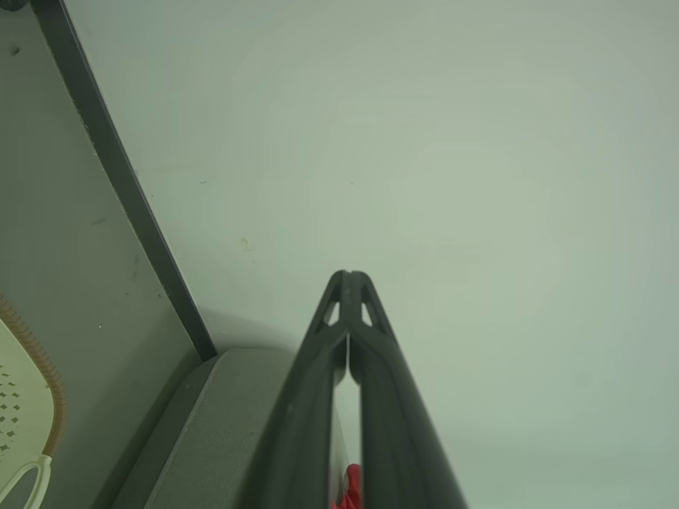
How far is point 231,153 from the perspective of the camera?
537 mm

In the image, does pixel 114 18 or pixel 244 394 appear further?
pixel 244 394

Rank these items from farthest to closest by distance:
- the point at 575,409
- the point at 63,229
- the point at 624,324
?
the point at 575,409
the point at 624,324
the point at 63,229

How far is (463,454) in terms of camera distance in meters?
0.95

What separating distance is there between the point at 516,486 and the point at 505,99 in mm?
1127

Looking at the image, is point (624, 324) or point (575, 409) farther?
point (575, 409)

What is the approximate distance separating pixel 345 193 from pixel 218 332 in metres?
0.46

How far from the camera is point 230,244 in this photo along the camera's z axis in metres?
0.64

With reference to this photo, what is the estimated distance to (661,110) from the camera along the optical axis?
1.385ft

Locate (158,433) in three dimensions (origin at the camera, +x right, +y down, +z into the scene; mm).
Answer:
(-321, 317, 611)

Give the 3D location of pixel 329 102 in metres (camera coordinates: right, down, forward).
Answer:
(-0.013, -0.215, 0.478)

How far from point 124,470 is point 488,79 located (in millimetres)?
849

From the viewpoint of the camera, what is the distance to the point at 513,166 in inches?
19.52

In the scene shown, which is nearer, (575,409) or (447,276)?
(447,276)

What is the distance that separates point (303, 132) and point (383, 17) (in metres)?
0.18

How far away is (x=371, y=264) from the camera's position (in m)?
0.63

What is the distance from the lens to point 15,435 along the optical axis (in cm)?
33.3

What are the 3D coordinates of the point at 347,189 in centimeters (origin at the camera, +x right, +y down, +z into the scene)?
(1.4, -10.5, 55.0)

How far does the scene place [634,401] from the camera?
73.6 cm

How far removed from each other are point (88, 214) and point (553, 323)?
2.762 feet

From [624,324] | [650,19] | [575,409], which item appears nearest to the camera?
[650,19]

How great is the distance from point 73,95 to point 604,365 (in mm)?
1077

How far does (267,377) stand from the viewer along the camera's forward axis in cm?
67.2
